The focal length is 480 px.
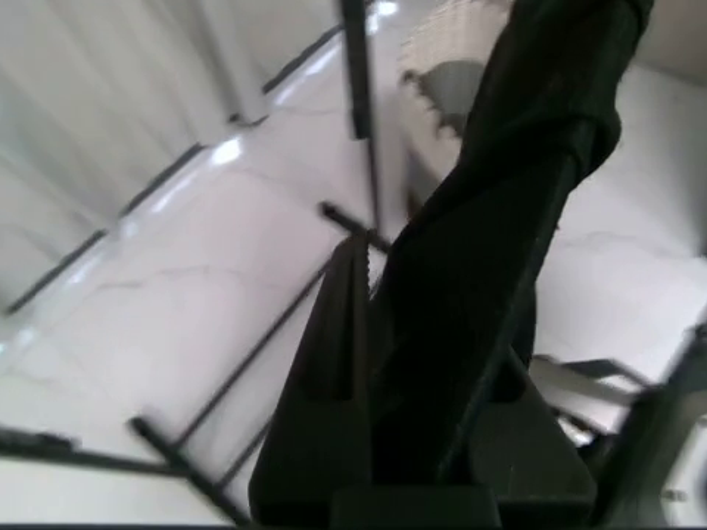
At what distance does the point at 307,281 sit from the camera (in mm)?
1253

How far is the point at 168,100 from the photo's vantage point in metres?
1.31

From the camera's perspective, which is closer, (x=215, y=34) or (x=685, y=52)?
(x=215, y=34)

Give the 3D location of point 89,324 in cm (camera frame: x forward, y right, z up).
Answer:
(124.5, -69.1, -15.6)

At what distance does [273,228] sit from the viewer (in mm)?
1334

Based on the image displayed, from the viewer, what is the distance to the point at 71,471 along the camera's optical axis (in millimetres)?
1081

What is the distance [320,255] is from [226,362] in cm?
36.3

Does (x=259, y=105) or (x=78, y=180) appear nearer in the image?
(x=78, y=180)

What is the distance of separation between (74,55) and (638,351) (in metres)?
1.46

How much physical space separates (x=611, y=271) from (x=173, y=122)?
4.076ft

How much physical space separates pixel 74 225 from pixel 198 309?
0.41 m

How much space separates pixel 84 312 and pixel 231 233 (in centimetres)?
43.8

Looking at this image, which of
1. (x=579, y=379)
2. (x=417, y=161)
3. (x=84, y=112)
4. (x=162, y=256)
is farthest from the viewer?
(x=162, y=256)

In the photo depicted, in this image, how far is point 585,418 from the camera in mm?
831

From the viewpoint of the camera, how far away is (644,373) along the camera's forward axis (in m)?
1.08

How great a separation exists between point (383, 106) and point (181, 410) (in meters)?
1.05

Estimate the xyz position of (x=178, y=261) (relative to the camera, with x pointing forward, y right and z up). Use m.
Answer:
(1.311, -0.478, 0.010)

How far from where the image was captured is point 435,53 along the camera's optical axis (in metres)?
1.11

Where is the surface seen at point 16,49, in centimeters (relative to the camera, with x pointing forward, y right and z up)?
(97.5, -69.2, 44.4)

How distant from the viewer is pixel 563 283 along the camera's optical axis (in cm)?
119.9

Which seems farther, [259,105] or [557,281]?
[259,105]

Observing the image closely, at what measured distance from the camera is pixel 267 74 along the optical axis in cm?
151.3

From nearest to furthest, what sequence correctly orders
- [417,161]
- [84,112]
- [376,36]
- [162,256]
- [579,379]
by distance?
1. [579,379]
2. [417,161]
3. [84,112]
4. [162,256]
5. [376,36]
